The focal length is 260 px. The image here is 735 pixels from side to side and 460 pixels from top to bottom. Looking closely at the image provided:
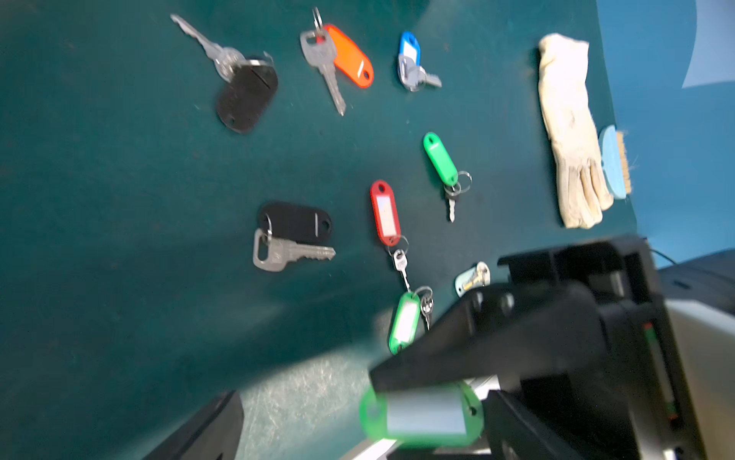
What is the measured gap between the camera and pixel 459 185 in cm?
23.9

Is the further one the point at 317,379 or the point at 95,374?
the point at 317,379

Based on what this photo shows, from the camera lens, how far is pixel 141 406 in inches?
4.82

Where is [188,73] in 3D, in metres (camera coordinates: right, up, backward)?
(-0.095, 0.085, -0.140)

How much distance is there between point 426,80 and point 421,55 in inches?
0.90

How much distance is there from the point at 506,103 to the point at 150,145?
1.093 ft

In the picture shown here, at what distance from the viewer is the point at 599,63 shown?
0.453 meters

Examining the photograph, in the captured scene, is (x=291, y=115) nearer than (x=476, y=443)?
No

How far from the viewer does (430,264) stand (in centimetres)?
22.1

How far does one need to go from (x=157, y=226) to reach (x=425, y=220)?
181 mm

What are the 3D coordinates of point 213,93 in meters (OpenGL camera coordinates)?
(-0.085, 0.078, -0.145)

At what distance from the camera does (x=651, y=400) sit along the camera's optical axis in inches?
3.29

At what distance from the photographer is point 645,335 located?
8.8 centimetres

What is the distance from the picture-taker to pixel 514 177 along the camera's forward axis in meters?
0.293

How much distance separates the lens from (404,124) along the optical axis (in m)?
0.215

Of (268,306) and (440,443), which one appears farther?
(268,306)

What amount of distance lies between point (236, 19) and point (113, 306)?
0.161 metres

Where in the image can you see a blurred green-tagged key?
(422, 414)

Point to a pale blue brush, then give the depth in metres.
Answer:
(614, 163), 0.440 metres
